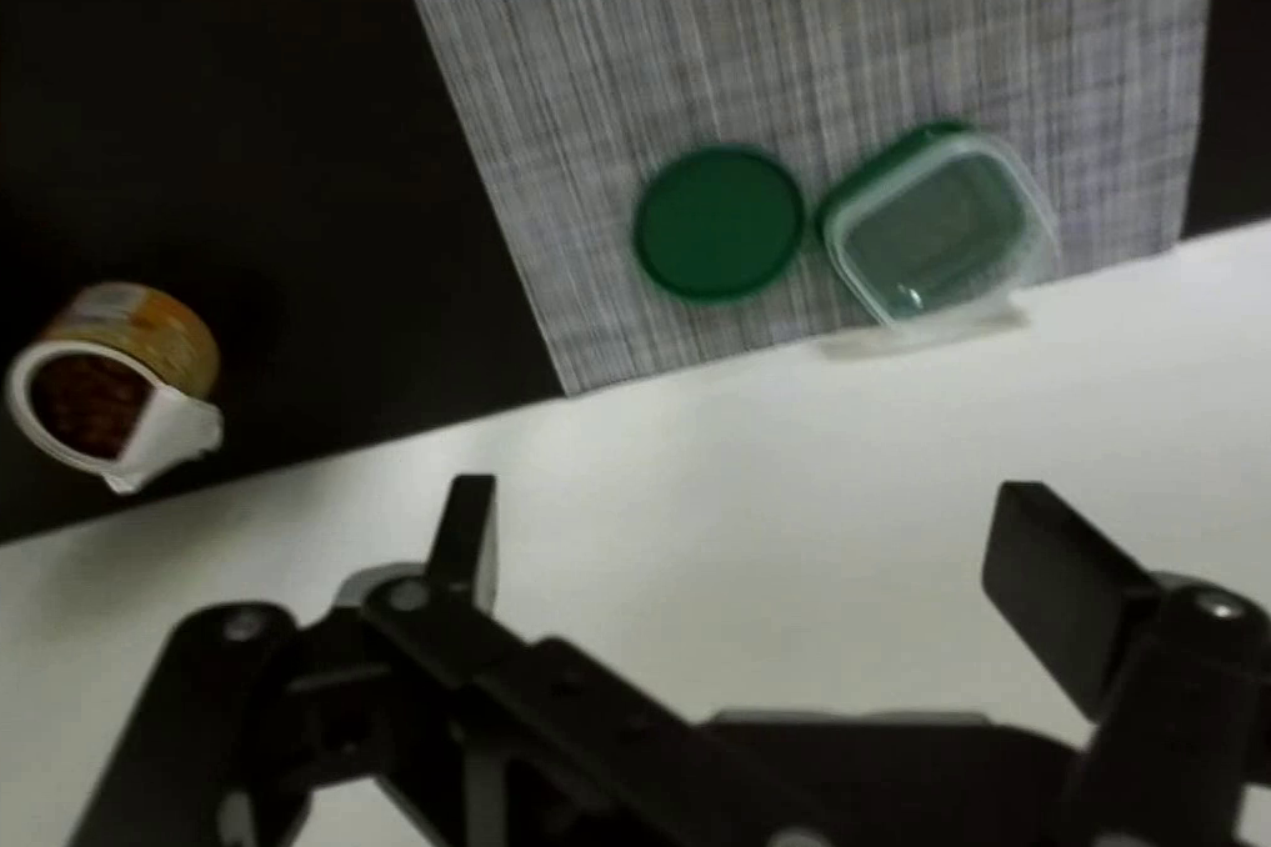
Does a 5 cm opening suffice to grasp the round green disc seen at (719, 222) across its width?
no
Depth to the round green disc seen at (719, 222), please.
462 mm.
